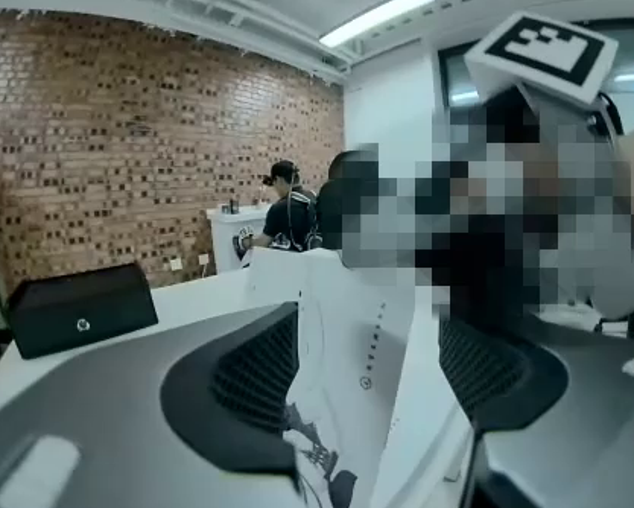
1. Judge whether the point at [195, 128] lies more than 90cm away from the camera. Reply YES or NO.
YES
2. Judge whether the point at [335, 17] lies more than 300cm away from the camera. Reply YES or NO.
NO
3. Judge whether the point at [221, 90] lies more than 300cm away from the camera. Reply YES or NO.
NO
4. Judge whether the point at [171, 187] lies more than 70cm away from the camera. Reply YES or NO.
YES
